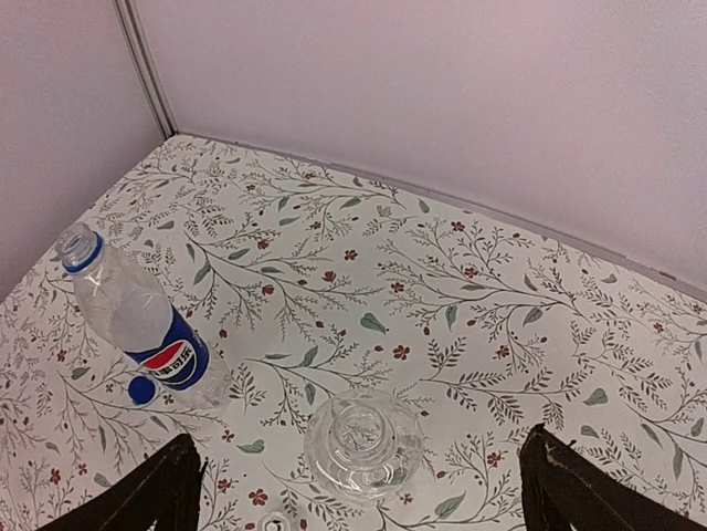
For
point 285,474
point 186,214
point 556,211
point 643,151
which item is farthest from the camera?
point 186,214

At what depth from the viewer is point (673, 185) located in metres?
0.333

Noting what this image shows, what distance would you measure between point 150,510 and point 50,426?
0.436 meters

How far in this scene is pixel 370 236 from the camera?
18.79 inches

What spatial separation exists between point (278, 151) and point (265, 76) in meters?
0.147

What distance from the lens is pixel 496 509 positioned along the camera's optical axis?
0.875 feet

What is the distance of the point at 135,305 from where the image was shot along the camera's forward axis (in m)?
0.215

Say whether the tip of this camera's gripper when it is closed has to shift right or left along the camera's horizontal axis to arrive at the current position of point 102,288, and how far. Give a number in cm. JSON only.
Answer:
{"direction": "left", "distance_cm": 15.8}

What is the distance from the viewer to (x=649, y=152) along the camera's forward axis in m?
0.328

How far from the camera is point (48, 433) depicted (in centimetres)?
31.7

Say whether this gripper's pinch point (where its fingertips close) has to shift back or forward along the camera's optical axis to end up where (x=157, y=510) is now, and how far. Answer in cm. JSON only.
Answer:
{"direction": "back", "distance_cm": 2.5}

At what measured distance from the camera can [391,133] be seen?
0.503m

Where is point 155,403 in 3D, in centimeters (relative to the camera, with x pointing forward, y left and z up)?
(34.8, 21.5, -15.0)

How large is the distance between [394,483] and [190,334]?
0.712ft

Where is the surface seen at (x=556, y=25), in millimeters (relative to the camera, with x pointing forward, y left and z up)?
(294, -206, 242)

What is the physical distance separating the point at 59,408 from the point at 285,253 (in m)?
0.358

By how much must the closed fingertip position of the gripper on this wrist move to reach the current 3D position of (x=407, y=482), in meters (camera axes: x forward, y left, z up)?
(0.198, -0.045, -0.141)

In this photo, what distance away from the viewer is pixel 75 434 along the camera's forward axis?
31.9cm

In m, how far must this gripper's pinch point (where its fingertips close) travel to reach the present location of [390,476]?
0.247

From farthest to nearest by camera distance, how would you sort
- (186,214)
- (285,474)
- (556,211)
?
(186,214) → (556,211) → (285,474)

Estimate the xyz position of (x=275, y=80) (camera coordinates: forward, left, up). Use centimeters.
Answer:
(52.3, 12.1, 28.0)

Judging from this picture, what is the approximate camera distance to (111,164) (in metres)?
0.644

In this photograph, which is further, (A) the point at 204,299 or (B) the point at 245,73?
(B) the point at 245,73

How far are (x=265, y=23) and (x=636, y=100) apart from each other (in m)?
0.484

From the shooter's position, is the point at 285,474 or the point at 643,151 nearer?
the point at 285,474

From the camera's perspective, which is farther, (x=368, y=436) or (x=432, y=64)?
(x=432, y=64)

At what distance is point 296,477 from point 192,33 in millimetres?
658
